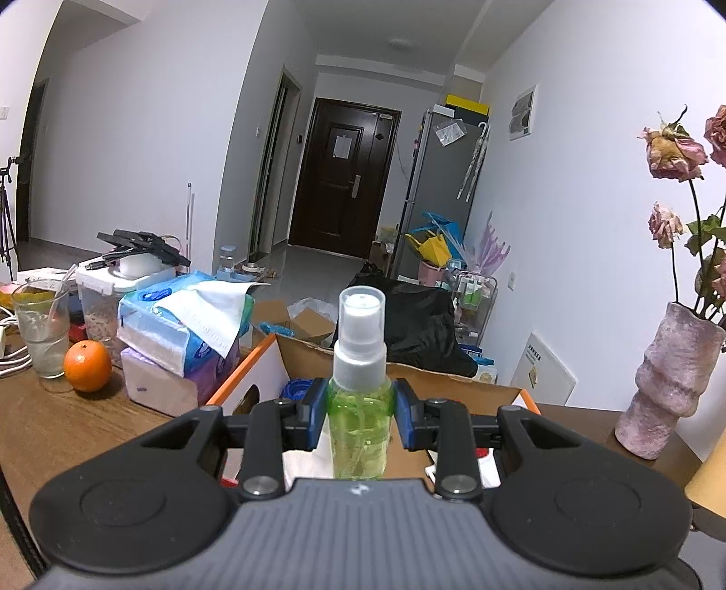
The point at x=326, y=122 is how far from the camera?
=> 159 inches
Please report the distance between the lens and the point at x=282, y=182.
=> 148 inches
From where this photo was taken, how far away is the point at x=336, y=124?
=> 160 inches
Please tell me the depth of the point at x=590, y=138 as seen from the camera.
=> 40 inches
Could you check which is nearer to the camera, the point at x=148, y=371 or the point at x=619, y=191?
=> the point at x=148, y=371
